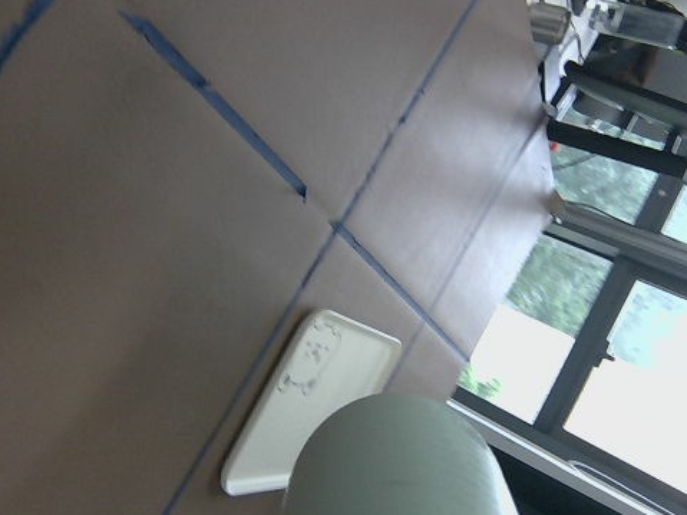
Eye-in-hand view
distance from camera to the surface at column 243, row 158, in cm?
Estimated at 51.9 cm.
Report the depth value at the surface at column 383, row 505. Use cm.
14.5 cm, roughly.
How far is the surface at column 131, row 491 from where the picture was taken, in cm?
Around 57.4 cm.
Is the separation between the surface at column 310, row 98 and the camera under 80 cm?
yes
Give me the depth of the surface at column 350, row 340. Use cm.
Looks like 82.9 cm.
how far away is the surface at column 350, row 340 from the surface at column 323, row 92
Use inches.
The distance is about 14.0 in.
